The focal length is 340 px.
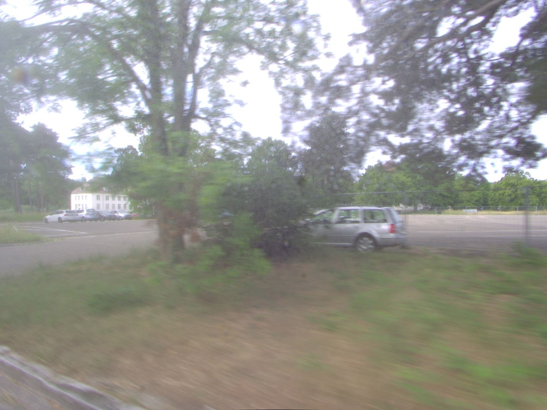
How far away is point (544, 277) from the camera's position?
5.53 m

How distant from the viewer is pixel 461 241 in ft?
47.6

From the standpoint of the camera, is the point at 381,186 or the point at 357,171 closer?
the point at 357,171

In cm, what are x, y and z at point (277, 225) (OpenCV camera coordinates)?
(10, 53, 891)

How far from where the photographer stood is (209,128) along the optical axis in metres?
3.99

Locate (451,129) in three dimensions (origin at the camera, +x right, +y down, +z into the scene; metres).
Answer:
(5.73, -2.34, 10.84)

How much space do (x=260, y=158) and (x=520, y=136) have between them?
7.76m

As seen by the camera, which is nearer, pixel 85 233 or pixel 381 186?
pixel 85 233

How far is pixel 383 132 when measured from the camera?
24.4 ft

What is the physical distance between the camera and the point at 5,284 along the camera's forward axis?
579 centimetres

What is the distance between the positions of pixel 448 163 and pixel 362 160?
3.73m

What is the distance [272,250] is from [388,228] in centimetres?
375

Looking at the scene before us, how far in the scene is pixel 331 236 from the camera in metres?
8.74

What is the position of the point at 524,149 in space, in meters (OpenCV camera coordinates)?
(7.71, -1.63, 10.29)

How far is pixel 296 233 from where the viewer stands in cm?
802

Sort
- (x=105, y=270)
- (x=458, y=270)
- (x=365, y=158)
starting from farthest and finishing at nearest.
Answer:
1. (x=365, y=158)
2. (x=105, y=270)
3. (x=458, y=270)

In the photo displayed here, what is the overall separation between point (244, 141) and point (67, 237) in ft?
44.4

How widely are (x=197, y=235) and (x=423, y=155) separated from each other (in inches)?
432

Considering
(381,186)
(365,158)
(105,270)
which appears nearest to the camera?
(105,270)

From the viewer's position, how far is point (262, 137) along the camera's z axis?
34.6 feet

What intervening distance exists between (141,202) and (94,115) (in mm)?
1138

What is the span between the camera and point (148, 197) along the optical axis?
14.3 ft

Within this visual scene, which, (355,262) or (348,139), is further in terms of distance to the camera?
(355,262)
